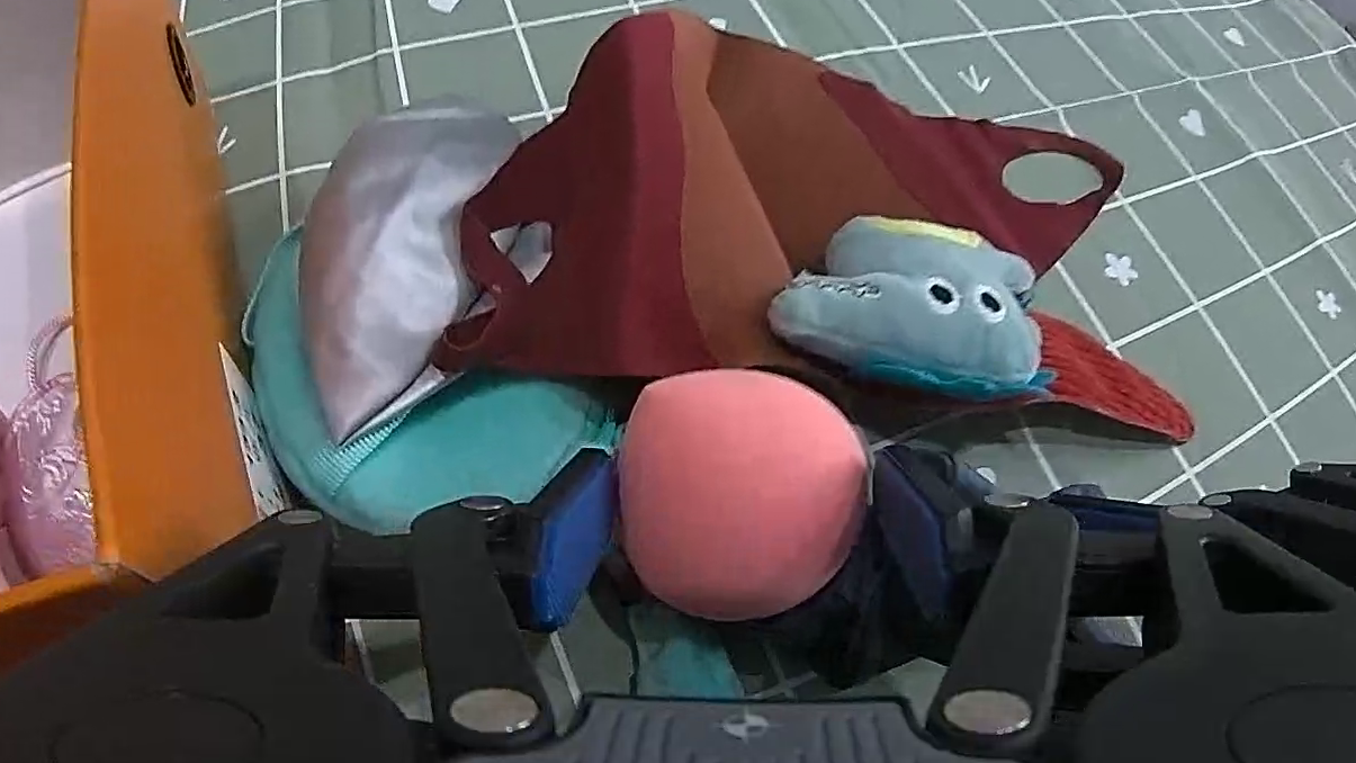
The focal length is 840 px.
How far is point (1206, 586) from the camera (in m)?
0.069
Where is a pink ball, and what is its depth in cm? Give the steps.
Location: (744, 472)
Edge pixels: (744, 370), (744, 619)
Apparent size = 619 - 370 = 249 px
Physical size ~ 4.3 cm
Distance from the camera = focal length * physical size / apparent size = 840 * 4.3 / 249 = 14.5 cm
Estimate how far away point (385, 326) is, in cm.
16.9
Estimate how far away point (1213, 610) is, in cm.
6.5
